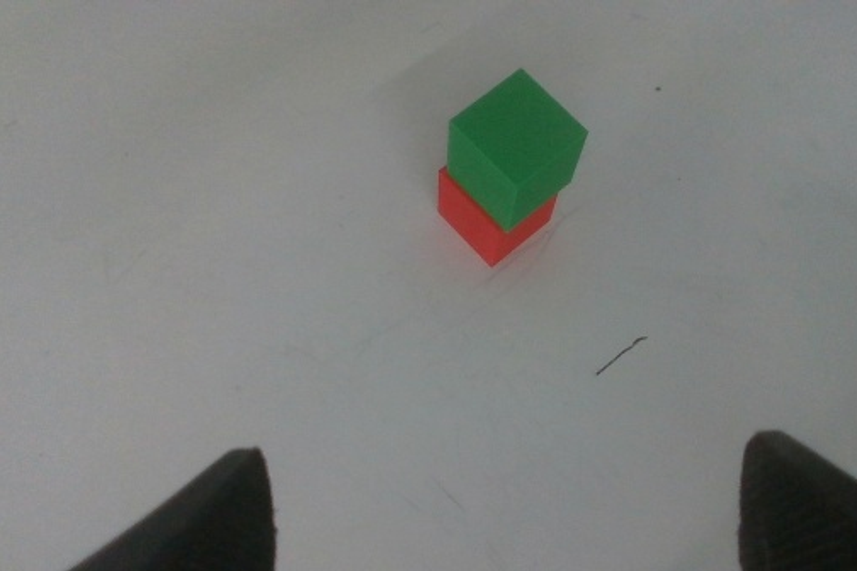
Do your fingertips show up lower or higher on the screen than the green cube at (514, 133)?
lower
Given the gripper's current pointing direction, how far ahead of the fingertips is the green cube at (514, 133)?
26.2 cm
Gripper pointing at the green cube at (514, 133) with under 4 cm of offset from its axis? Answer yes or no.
yes
